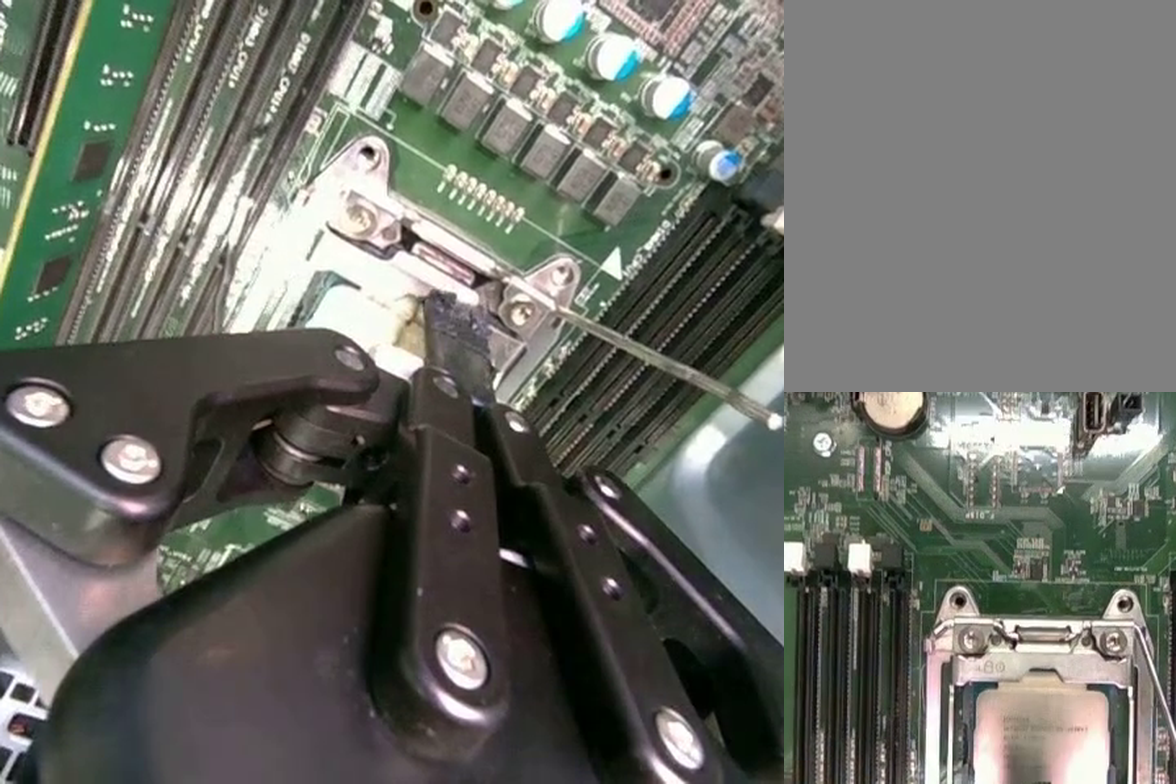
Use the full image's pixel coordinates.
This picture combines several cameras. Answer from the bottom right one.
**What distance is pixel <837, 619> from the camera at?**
That's 17.3 cm.

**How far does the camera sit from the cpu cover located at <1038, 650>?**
Maybe 16.9 cm.

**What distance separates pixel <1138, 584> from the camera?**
Its depth is about 17.5 cm.

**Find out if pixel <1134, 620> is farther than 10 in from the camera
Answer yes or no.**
no

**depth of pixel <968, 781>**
16.8 cm, roughly.

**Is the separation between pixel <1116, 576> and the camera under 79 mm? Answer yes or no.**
no

